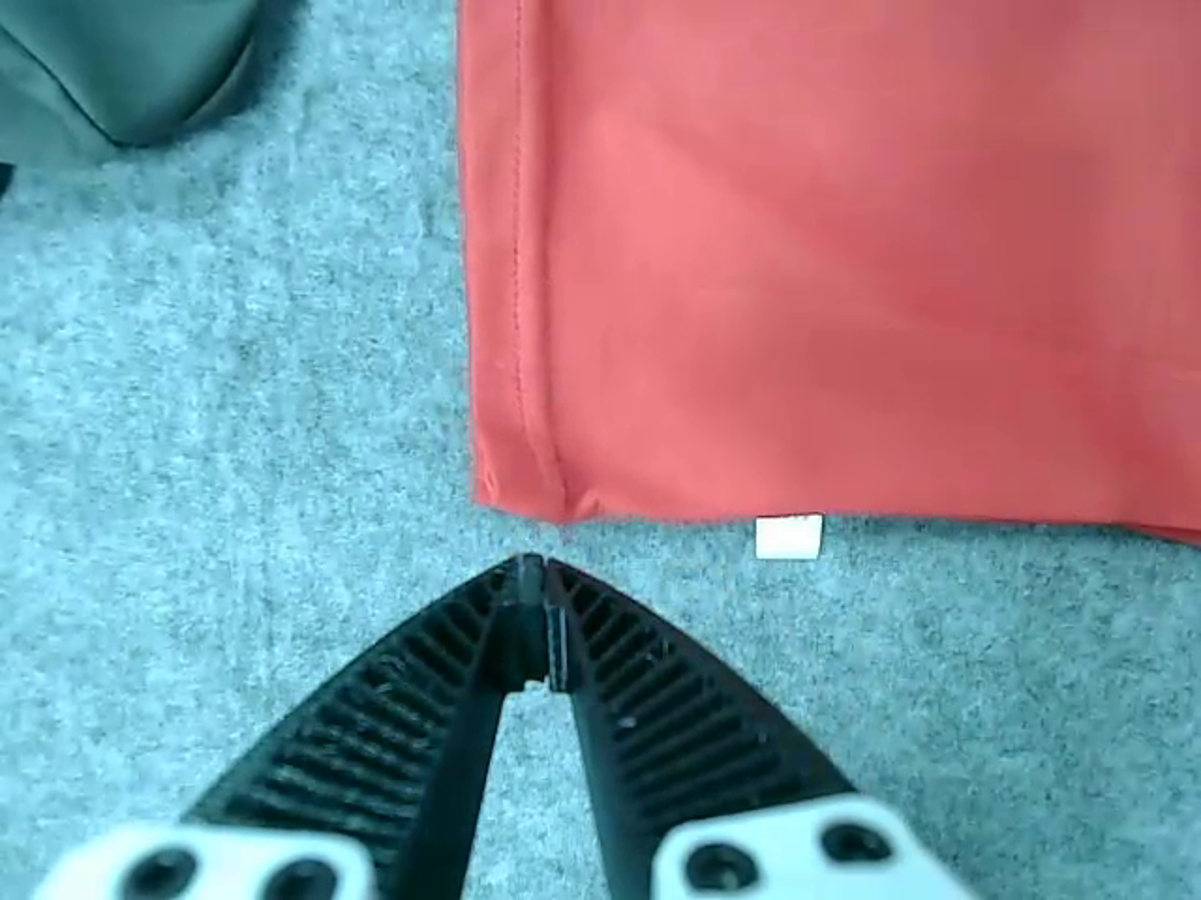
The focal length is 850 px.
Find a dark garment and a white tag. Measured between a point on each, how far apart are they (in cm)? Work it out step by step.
Dark garment: at (130, 66), depth ~ 17.2 cm
White tag: at (789, 539), depth ~ 20.3 cm
Gap in the image plane ~ 17.2 cm
Depth gap = 20.3 - 17.2 = 3.1 cm
Distance = sqrt(gap in the image plane**2 + depth gap**2) = sqrt(17.2**2 + 3.1**2) = 17.5 cm
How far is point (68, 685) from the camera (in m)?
0.213
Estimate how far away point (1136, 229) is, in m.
0.192
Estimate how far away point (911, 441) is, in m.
0.192
